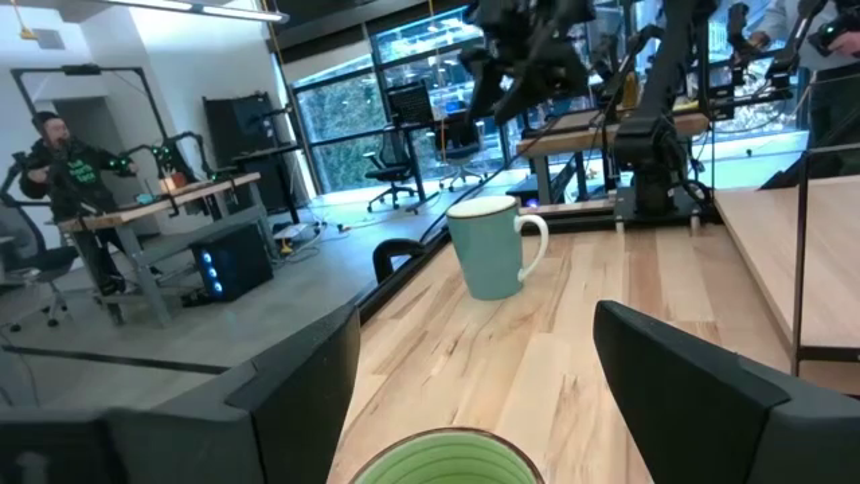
Estimate the straight-line distance from the gripper tips to the green mug located at (446, 456). Use centimetres. Answer: approx. 12.4 cm
Need the left-right offset of the teal mug located at (485, 219) wrt the fingertips. Use centimetres. Answer: 5.0 cm right
Quick check: fingertips to the teal mug located at (485, 219), along the approach axis, how far (centimetres)? Answer: approx. 40.2 cm
